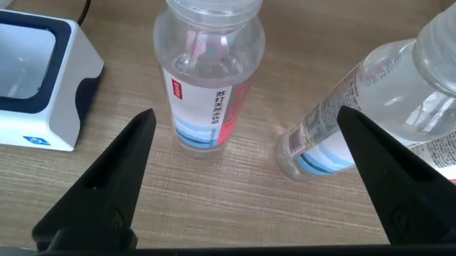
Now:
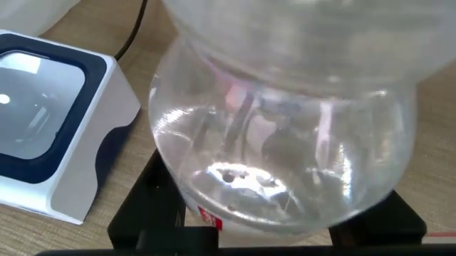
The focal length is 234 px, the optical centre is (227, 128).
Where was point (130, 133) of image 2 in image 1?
[99, 85]
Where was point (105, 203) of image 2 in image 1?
[88, 136]
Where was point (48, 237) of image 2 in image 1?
[49, 163]
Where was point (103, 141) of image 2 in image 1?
[79, 87]
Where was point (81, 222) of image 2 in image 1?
[73, 148]
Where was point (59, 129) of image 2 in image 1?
[43, 77]
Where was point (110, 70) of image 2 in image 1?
[74, 31]
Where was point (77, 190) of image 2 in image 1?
[65, 121]
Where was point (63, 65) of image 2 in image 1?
[34, 30]
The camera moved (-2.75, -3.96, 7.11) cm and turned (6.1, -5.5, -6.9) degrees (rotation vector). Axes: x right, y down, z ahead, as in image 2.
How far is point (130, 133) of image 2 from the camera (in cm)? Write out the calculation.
Same point in image 1: (99, 85)
Lens distortion: small
With the camera's turn undone = (99, 85) rotated by (-6.1, 5.5, 6.9) degrees = (133, 99)
Parallax in y = 99 − 133 = -34 px
Pixels from centre = 99 − 128 = -29 px
Depth = (focal length × move down − pixels from centre × move ahead) / parallax = (234 × (-3.96) − (-29) × 7.11) / (-34) = (-926.64 − (-206.19)) / (-34) = -720.45 / (-34) = 21.2 cm
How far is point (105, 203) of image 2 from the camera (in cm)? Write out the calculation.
Same point in image 1: (88, 136)
Lens distortion: small
With the camera's turn undone = (88, 136) rotated by (-6.1, 5.5, 6.9) degrees = (115, 145)
Parallax in y = 145 − 203 = -58 px
Pixels from centre = 145 − 128 = 17 px
Depth = (focal length × move down − pixels from centre × move ahead) / parallax = (234 × (-3.96) − 17 × 7.11) / (-58) = (-926.64 − 120.87) / (-58) = -1047.51 / (-58) = 18.1 cm
